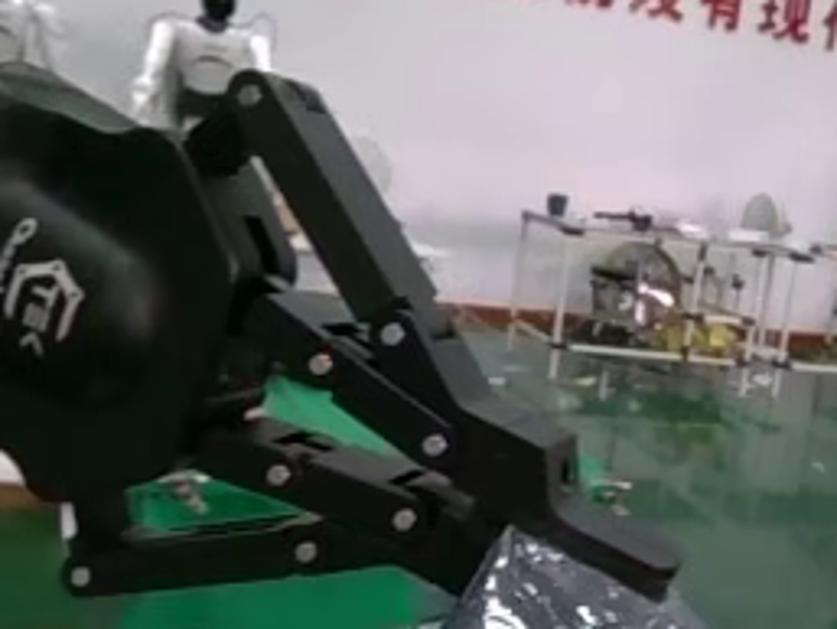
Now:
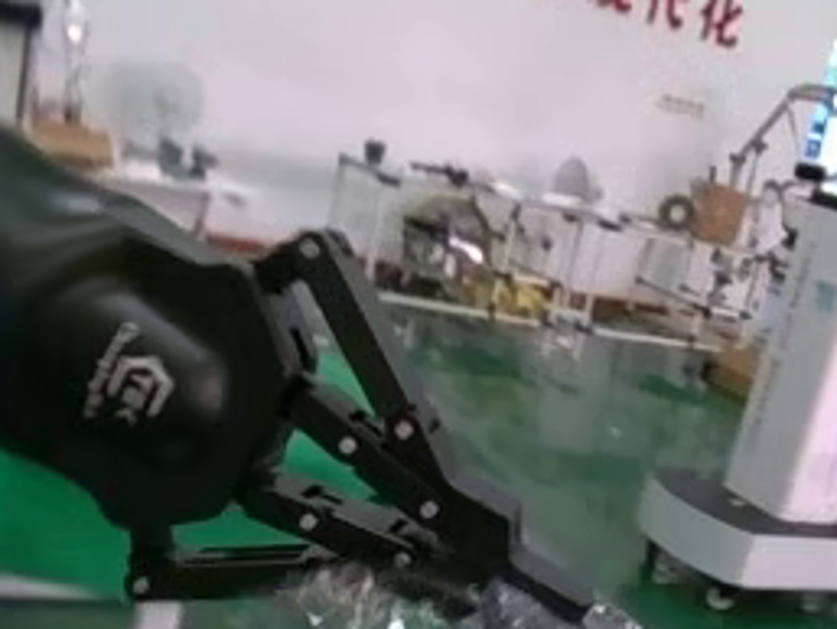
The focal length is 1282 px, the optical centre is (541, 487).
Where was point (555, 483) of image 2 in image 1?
[760, 524]
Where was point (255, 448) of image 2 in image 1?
[202, 377]
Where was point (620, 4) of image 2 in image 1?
[797, 35]
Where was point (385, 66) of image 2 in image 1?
[563, 121]
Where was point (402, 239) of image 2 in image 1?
[590, 290]
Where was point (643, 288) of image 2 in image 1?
out of view
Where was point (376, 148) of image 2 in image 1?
[558, 201]
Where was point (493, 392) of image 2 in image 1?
[692, 436]
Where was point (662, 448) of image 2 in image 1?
out of view
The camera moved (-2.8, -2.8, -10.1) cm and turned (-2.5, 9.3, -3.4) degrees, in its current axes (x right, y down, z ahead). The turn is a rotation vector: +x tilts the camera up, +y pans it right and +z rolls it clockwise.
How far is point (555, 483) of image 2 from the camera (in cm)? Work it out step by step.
Same point in image 1: (760, 524)
Lens distortion: small
With the camera's turn undone = (760, 524) rotated by (2.5, -9.3, 3.4) degrees = (549, 474)
Parallax in y = 474 - 483 = -9 px, too small to triangulate
Estimated depth ≈ 423.7 cm
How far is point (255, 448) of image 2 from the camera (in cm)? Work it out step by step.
Same point in image 1: (202, 377)
Lens distortion: small
With the camera's turn undone = (202, 377) rotated by (2.5, -9.3, 3.4) degrees = (-26, 284)
Parallax in x = -26 - 255 = -281 px
Pixels from centre = -26 - 541 = -567 px
Depth = (focal length · move right - pixels from centre · move ahead) / parallax = (1282 · (-2.8) - (-567) · (-10.1)) / (-281) = (-3589.6 - 5726.7) / (-281) = -9316.3 / (-281) = 33.2 cm
